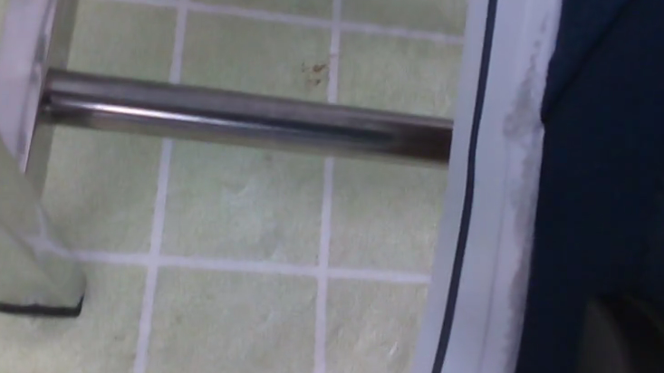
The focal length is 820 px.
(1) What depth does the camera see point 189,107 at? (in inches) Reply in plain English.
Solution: About 6.6 inches.
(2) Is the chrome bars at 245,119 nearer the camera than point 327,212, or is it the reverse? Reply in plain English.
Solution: The chrome bars at 245,119, it seems.
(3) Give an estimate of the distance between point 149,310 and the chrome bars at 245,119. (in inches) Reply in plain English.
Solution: Best guess: 3.2 inches.
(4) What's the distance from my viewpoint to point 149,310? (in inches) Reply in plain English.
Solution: I'd estimate 8.9 inches.
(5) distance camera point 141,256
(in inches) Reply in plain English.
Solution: Point 141,256 sits about 9.0 inches away.
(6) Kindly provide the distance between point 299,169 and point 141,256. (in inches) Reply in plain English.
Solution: Just about 2.0 inches.
